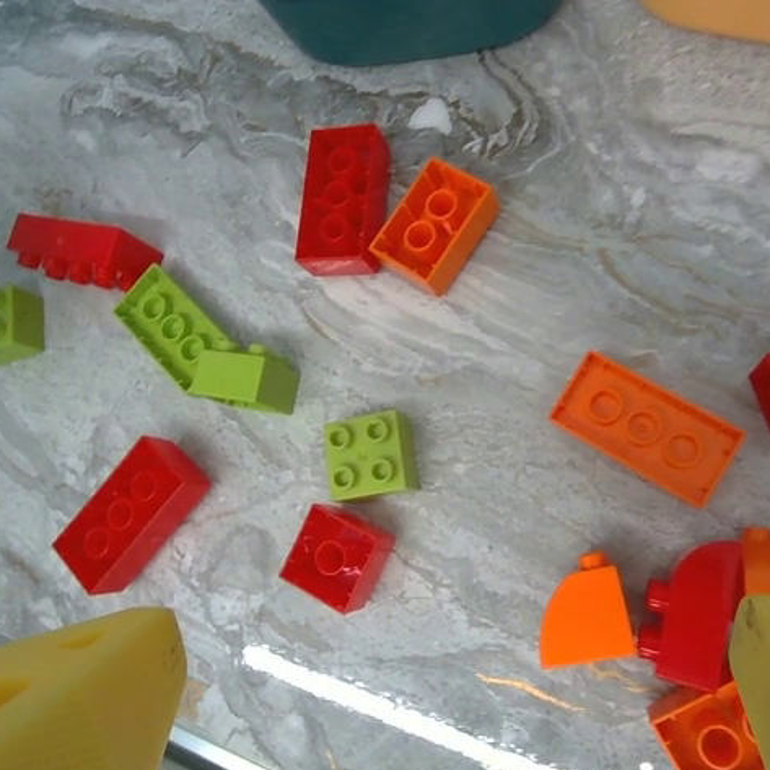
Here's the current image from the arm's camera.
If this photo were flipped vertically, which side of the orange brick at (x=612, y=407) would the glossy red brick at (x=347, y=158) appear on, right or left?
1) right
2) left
2)
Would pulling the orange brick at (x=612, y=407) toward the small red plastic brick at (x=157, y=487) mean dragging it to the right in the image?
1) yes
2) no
2)
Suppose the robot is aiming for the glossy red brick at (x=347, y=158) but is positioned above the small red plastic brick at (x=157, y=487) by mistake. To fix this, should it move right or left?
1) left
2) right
2)
